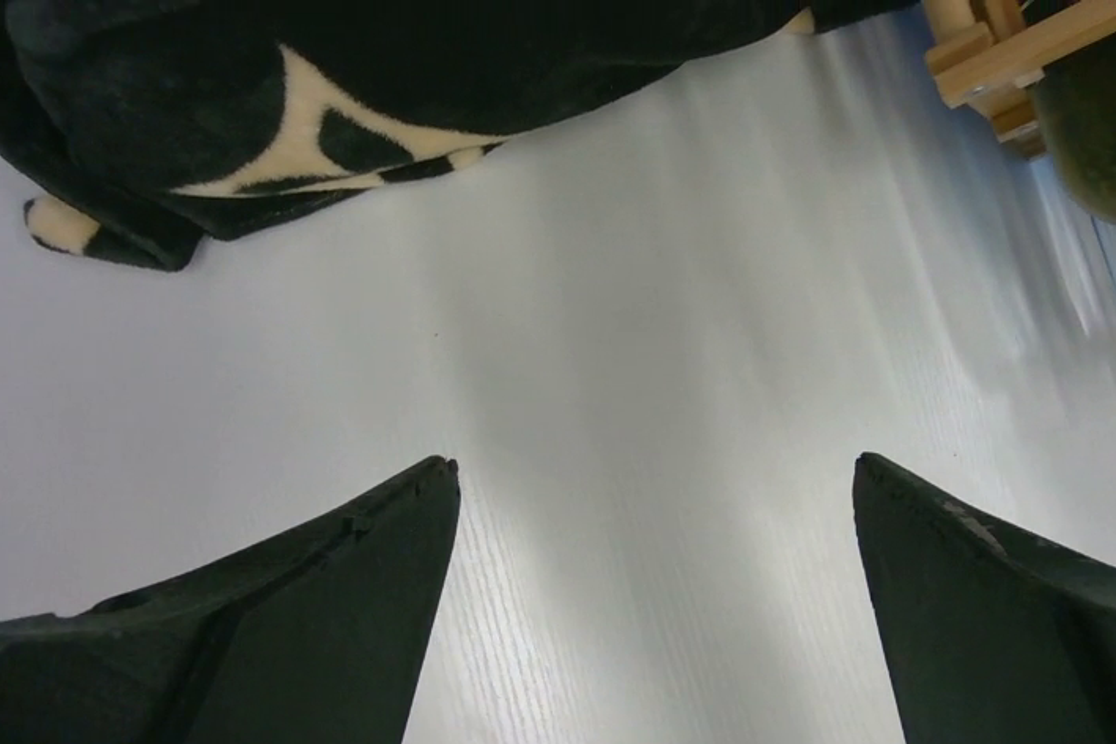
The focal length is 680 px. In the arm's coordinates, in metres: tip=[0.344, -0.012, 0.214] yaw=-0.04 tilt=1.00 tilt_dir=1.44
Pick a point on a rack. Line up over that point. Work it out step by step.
Rack: at (990, 55)
Going straight down, the gripper lands at: (605, 458)
Offset right in the picture ~ 0.115 m
Offset up in the picture ~ 0.128 m
Picture right, in the arm's axes = (cos(yaw), sin(yaw)) = (cos(-0.04), sin(-0.04)) = (0.999, -0.040)
Picture up, in the arm's axes = (-sin(yaw), cos(yaw)) = (0.040, 0.999)
Move = offset right * picture right + offset up * picture up = 0.115 * (0.999, -0.040) + 0.128 * (0.040, 0.999) = (0.120, 0.123) m
Target = tip + move = (0.344, -0.012) + (0.120, 0.123) = (0.464, 0.111) m
Length of the move = sqrt(0.120**2 + 0.123**2) = 0.172 m
Lined up before moving (within 0.02 m)? 0.172 >= 0.02, so no
